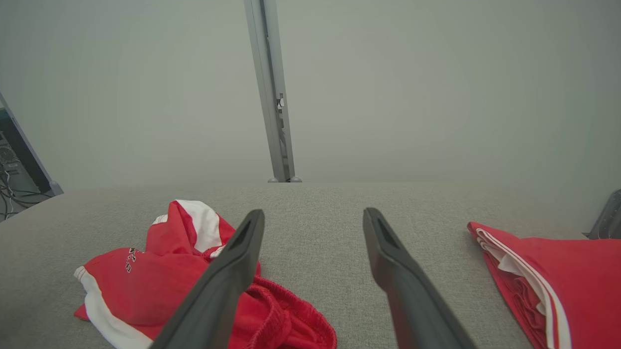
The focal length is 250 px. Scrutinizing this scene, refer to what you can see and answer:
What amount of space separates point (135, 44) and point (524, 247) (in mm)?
969

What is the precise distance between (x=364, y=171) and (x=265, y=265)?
21.70 inches

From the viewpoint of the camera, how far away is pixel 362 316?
21.9cm

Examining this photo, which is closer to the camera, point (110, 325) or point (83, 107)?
point (110, 325)

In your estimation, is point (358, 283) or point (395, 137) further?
point (395, 137)

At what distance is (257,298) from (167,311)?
3.02 inches

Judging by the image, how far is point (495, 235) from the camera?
0.898 ft

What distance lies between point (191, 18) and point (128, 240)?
590mm

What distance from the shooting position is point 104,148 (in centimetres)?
88.3

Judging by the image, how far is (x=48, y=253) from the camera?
1.092ft

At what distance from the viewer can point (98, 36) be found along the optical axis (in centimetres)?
70.9

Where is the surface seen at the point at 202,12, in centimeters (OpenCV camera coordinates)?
(-27.5, -41.2, 64.7)

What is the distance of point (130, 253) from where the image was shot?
0.830ft

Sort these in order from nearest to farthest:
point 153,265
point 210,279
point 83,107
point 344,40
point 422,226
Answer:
point 210,279, point 153,265, point 422,226, point 344,40, point 83,107

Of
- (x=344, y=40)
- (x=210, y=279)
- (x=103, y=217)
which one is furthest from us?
(x=344, y=40)

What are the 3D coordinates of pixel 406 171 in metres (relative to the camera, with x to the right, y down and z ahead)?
(0.291, -0.007, 0.747)

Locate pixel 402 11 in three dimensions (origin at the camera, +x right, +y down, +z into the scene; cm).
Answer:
(21.1, -37.4, 58.4)

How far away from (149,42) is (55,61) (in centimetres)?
36.1

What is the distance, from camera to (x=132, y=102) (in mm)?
785

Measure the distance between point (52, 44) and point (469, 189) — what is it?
1203mm

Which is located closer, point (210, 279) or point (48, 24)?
point (210, 279)

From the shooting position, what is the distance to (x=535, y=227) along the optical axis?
0.33m

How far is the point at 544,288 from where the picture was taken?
193 mm
